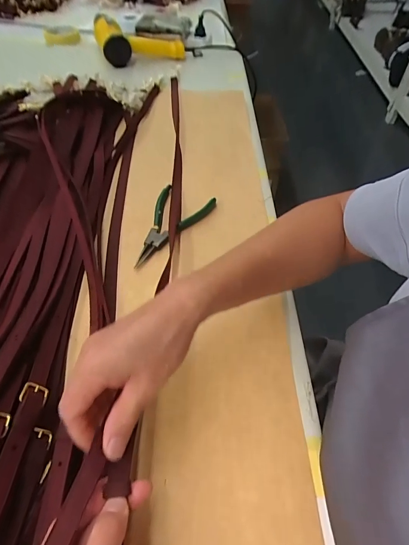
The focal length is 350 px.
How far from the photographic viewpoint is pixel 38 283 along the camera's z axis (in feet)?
1.389

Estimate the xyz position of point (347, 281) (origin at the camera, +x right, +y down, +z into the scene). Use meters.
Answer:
(0.201, 0.012, 0.498)

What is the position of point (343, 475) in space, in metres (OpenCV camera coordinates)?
(0.101, 0.147, 0.257)

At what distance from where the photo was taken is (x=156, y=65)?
938 mm

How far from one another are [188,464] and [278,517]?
8.6 cm

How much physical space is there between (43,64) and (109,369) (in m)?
1.057

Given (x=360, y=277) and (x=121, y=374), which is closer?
(x=121, y=374)

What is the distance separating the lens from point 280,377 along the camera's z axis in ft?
1.208

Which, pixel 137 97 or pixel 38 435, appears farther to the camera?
pixel 137 97

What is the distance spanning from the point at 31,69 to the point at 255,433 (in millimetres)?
1137

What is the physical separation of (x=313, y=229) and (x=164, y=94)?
64.4cm

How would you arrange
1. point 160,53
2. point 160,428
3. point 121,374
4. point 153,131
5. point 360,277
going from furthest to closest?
point 160,53 > point 153,131 > point 360,277 > point 160,428 > point 121,374

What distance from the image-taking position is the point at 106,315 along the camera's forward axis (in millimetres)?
405

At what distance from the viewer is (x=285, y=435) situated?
0.336 m

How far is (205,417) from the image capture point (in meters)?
0.349

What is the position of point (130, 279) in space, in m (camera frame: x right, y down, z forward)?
(-0.096, 0.009, 0.456)

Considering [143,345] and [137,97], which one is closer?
[143,345]

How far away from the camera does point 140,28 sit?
3.278 feet

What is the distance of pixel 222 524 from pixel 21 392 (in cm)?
20.5

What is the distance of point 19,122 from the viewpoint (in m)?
0.626

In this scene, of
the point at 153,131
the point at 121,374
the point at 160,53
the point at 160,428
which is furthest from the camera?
the point at 160,53

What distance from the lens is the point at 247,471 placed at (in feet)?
1.048

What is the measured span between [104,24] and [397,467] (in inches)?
42.46
